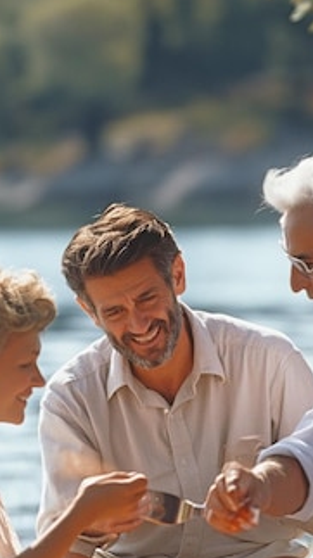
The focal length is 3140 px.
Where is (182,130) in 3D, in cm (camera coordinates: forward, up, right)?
(7755, 367, 64)

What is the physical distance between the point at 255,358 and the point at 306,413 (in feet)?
1.11

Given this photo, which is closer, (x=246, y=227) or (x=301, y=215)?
(x=301, y=215)

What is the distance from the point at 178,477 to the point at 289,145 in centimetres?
6600

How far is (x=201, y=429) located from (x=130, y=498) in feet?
3.82

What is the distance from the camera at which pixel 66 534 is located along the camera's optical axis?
7759 millimetres

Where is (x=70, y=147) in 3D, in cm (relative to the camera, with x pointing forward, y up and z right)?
(7939, 332, -219)

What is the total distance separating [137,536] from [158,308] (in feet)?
2.50

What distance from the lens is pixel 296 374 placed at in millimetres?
8899

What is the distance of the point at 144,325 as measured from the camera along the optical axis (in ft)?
27.7

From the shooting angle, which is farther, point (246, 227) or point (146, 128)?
point (146, 128)

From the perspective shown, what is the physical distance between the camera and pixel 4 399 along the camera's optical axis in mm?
8106

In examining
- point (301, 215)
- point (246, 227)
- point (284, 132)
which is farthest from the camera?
point (284, 132)

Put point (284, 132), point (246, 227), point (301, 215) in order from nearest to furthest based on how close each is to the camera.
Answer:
1. point (301, 215)
2. point (246, 227)
3. point (284, 132)

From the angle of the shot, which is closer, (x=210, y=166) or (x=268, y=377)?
(x=268, y=377)

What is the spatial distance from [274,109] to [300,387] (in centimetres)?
6854

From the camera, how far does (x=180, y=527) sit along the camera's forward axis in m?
8.80

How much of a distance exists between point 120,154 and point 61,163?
2.04 metres

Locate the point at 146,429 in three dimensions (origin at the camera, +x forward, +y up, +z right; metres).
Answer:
(8.92, -0.43, -0.03)

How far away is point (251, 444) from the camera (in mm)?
8917

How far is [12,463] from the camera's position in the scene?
1989 cm

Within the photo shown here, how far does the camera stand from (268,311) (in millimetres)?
36846

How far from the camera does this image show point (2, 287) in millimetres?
8158
